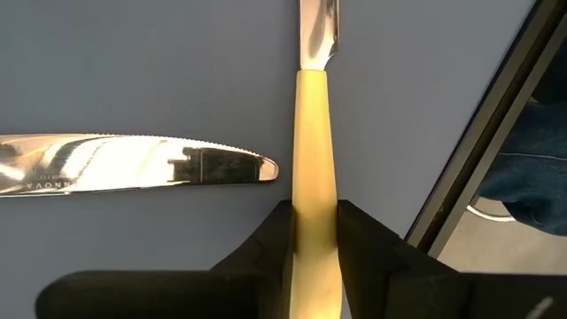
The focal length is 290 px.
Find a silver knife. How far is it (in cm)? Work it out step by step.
Location: (54, 164)
Endpoints: (138, 136), (139, 188)
Apparent size = sqrt((139 - 138)**2 + (188 - 136)**2) = 52 px
True size ~ 1.7 cm
Depth = focal length * true size / apparent size = 290 * 1.7 / 52 = 9.5 cm
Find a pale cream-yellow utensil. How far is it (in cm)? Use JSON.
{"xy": [315, 279], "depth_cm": 9.5}
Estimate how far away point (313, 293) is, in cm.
9.5
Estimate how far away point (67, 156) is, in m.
0.087
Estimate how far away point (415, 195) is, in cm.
11.4
